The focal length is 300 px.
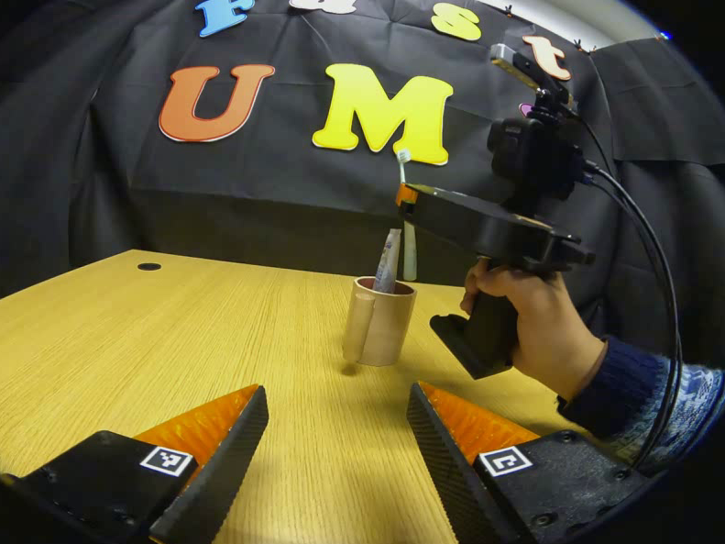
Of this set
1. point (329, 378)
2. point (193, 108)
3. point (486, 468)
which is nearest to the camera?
point (486, 468)

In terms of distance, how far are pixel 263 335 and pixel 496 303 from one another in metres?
0.26

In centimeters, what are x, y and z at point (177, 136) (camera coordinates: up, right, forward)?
(38.9, -45.5, 55.1)

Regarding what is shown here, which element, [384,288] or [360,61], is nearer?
[384,288]

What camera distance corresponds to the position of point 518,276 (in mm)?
173

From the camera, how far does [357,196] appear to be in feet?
2.17

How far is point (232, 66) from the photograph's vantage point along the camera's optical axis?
0.54 m

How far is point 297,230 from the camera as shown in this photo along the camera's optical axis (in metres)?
0.66

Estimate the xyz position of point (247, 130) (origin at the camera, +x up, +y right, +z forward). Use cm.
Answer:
(38.4, -26.9, 58.5)

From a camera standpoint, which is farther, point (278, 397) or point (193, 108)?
point (193, 108)

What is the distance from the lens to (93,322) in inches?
9.36

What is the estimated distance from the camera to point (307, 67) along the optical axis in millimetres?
574

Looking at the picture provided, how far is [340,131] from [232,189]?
297 mm

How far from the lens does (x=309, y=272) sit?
2.275 ft

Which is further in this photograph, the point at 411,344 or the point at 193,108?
the point at 193,108

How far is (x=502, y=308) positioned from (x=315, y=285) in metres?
0.44

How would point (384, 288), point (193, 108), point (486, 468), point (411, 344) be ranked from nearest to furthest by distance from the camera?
point (486, 468)
point (384, 288)
point (411, 344)
point (193, 108)

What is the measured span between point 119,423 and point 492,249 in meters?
0.28

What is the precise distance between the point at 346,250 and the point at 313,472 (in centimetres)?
59.0

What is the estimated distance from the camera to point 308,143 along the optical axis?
2.025 feet

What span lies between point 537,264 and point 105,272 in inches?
25.58

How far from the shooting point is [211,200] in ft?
1.98

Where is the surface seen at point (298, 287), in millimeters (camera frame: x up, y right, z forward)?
(-34, -123, 553)
